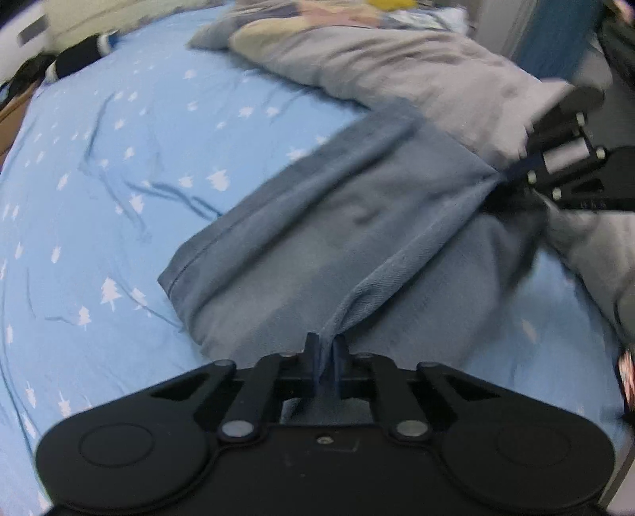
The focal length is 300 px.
Of the surface at (480, 90) and the surface at (97, 118), which sits deeper in the scene?
=> the surface at (97, 118)
Check if the surface at (192, 77) is closer to camera than the surface at (162, 199). (Y/N)
=> N
I'd like to know which is nearer the camera: the surface at (394, 89) or the surface at (320, 434).
=> the surface at (320, 434)
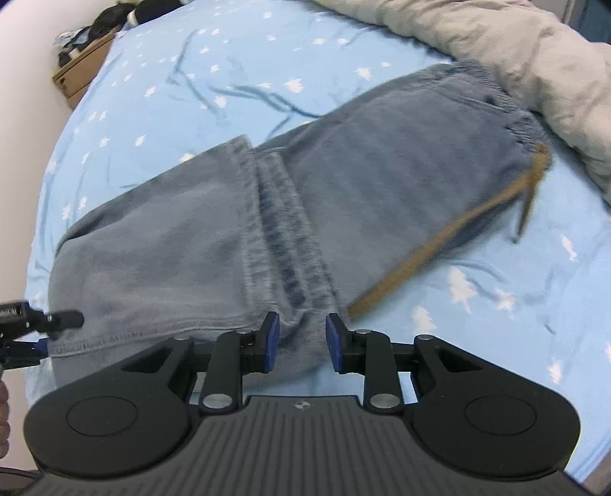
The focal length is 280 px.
Of the surface at (383, 305) and the surface at (87, 138), which sits deeper in the scene?
=> the surface at (87, 138)
Check if the surface at (316, 332) is closer to camera than the surface at (373, 137). (Y/N)
=> Y
